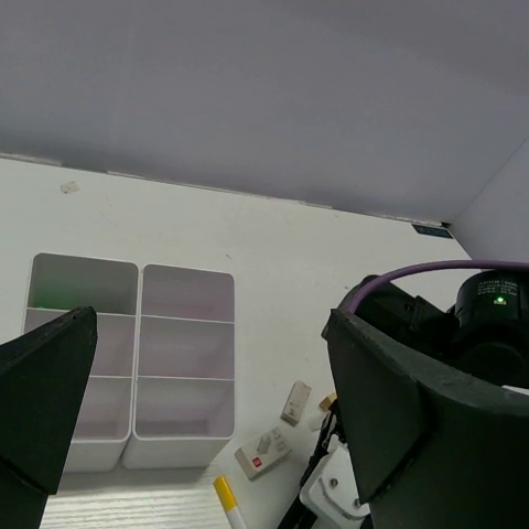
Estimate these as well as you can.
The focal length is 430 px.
Which way is the yellow-capped pen from the fingertips, left or right, and how far? Answer in a sentence. The horizontal offset in the image from the tool tip to the yellow-capped pen is 0.8 centimetres to the right.
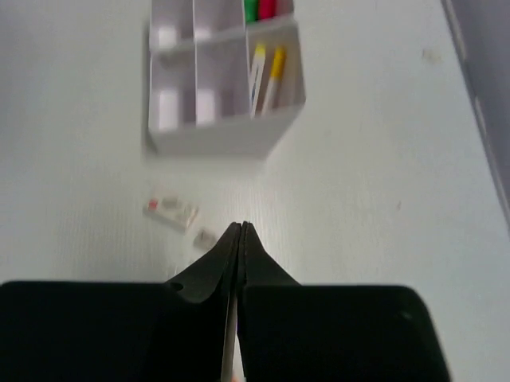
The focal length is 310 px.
Which way is the pen tray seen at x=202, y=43 from the fingertips, left or right, and how far? Answer in a sentence. The horizontal offset in the image from the tool tip to the pen tray is 5.0 centimetres to the left.
